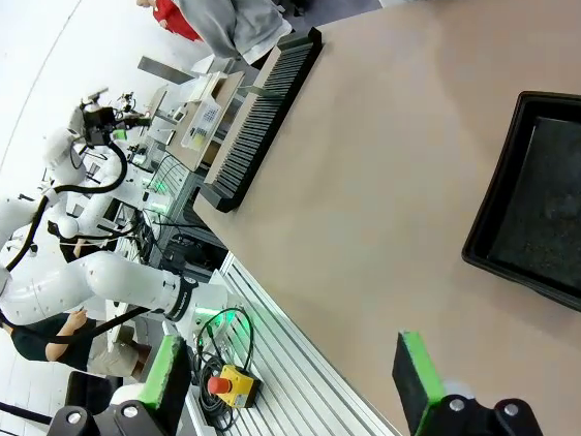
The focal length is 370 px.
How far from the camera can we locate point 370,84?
0.60 metres

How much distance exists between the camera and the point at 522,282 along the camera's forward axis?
10.33 inches

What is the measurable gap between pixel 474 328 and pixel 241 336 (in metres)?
0.69

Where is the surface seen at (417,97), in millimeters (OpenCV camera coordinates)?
(182, -173, 496)

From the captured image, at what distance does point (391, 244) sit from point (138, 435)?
39.1 cm

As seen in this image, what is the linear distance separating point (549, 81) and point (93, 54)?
16.901ft

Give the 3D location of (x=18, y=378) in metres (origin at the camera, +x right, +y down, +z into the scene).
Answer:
(-2.446, 1.418, 2.476)

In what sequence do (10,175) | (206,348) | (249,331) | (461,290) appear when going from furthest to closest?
(10,175) > (206,348) > (249,331) > (461,290)

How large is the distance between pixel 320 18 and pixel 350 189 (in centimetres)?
329.6

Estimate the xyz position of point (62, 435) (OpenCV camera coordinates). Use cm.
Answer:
(-6.3, 5.9, 7.6)

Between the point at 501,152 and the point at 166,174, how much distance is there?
2.29m

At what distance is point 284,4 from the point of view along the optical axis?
363.7cm

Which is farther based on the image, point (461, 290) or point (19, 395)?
point (19, 395)

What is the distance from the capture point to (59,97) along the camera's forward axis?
4.08 meters

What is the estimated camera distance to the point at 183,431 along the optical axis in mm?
842

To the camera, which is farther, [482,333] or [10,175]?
[10,175]

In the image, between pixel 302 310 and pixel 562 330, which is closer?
pixel 562 330

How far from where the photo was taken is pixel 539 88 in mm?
330

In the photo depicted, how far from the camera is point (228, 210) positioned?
0.83 m

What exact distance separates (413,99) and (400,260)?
9.50 inches

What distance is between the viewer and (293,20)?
3.85 meters

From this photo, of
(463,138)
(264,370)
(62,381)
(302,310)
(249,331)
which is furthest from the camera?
(62,381)

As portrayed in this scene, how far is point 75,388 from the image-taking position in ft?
7.54
